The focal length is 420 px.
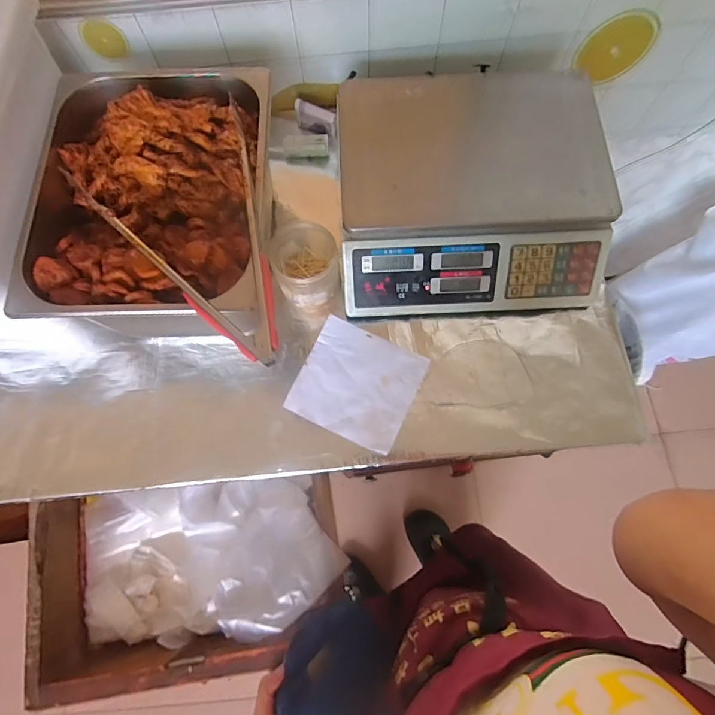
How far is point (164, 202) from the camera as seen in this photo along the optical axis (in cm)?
50.0

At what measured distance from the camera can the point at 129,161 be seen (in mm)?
470

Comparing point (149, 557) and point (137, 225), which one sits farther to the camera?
point (149, 557)

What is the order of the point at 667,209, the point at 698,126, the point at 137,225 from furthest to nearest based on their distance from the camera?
1. the point at 667,209
2. the point at 698,126
3. the point at 137,225

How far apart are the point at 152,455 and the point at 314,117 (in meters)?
0.542

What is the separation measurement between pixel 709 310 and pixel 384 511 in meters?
0.950

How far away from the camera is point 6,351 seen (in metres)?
0.574

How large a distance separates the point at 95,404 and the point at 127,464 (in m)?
0.091

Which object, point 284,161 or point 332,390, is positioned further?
point 284,161

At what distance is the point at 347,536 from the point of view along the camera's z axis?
1.208 metres

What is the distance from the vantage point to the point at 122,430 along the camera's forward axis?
548 mm

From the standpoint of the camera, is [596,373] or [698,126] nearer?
[596,373]

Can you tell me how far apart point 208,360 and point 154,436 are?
4.64 inches

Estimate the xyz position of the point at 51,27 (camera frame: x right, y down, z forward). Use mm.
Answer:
(-390, -421, 541)

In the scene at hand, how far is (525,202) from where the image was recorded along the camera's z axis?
517mm

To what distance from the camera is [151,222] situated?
1.641 ft

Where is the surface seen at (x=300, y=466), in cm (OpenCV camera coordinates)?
(-7.1, 13.6, 53.0)

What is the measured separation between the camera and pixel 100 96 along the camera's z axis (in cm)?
51.2

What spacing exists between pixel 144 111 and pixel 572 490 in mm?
1165

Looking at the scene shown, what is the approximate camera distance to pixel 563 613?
1.444ft

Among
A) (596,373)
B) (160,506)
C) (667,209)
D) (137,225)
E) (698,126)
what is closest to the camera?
(137,225)

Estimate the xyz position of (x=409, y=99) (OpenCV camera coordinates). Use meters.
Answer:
(0.068, -0.337, 0.554)

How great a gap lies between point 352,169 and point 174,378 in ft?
1.163
